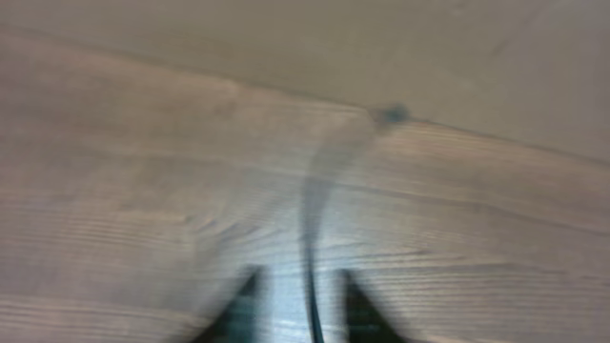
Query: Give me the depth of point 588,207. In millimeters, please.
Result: Around 616 millimeters
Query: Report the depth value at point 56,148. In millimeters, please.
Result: Around 426 millimeters
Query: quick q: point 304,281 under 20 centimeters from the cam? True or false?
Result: False
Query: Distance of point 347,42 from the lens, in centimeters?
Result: Around 46.2 centimeters
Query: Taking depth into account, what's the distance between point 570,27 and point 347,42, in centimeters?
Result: Around 29.5 centimeters
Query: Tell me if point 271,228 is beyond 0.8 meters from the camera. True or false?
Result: False
